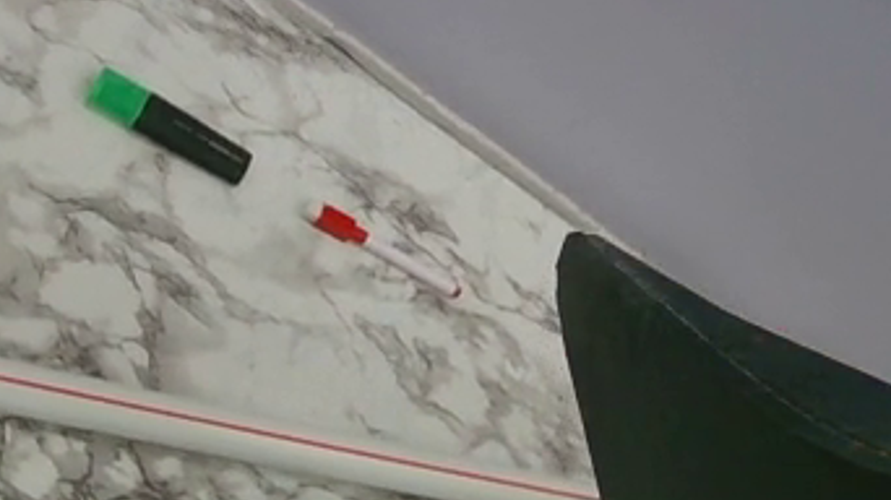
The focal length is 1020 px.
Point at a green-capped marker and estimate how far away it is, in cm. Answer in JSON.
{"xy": [121, 97], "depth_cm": 60.4}
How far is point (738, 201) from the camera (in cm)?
67.1
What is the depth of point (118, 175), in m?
0.59
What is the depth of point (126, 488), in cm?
51.1
